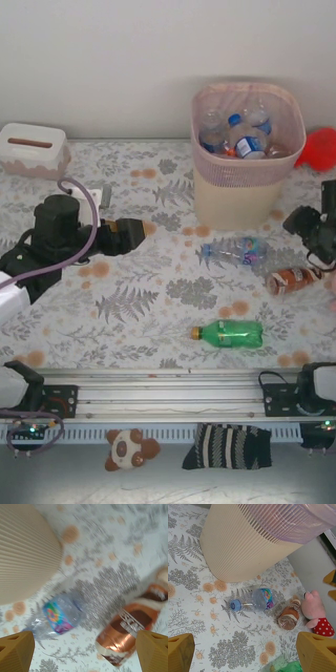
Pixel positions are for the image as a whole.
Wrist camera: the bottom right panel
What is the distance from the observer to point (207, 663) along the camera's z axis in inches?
11.33

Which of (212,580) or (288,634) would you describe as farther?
(288,634)

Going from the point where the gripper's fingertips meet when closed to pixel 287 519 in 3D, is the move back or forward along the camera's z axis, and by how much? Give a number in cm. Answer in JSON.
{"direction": "forward", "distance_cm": 14.2}

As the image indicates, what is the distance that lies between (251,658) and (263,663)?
3.8 centimetres

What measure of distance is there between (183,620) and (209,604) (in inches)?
2.96

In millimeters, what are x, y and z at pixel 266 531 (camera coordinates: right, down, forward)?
(26, -106, 261)

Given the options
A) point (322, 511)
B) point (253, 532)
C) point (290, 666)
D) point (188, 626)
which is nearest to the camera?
point (322, 511)

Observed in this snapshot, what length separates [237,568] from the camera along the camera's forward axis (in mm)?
356

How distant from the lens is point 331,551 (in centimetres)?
73.1

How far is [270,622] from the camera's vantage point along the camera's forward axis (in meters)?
0.461

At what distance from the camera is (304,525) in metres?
0.250

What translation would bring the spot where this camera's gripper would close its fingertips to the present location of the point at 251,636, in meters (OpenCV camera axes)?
(0.002, 0.103, 0.295)

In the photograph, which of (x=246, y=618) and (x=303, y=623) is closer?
(x=246, y=618)

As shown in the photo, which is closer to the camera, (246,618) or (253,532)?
(253,532)

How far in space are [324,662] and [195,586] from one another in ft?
1.115

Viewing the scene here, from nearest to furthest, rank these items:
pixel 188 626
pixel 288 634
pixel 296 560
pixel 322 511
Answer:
1. pixel 322 511
2. pixel 188 626
3. pixel 288 634
4. pixel 296 560

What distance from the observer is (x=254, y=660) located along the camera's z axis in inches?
14.23

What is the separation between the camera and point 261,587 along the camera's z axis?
1.688ft

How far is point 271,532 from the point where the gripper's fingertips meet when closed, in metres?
0.220

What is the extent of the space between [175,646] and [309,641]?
7.3 centimetres

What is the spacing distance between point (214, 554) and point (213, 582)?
0.080 metres

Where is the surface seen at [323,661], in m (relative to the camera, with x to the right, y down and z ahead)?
(0.033, 0.034, 0.066)

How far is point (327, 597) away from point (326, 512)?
0.646 m

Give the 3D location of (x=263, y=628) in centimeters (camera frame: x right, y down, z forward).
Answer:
(3.5, 12.5, 43.0)

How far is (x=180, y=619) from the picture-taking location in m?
0.292

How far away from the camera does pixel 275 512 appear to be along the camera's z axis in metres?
0.232

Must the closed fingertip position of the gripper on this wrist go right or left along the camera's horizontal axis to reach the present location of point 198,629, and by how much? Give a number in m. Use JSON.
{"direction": "left", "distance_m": 0.117}
